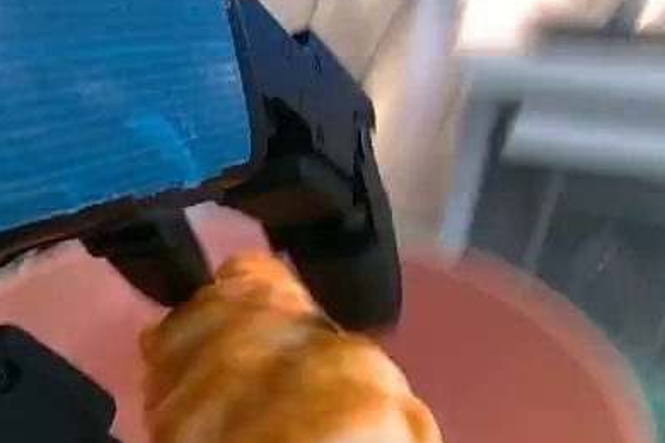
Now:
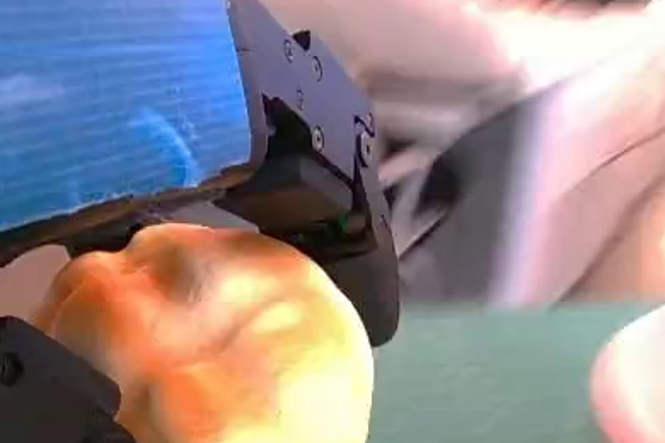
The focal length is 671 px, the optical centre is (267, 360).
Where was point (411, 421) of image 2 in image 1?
out of view
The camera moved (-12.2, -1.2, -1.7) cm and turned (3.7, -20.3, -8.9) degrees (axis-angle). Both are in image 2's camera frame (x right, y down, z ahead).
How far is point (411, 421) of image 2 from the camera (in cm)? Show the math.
Match in image 1: out of view, so can't triangulate
Depth ≈ 36.9 cm
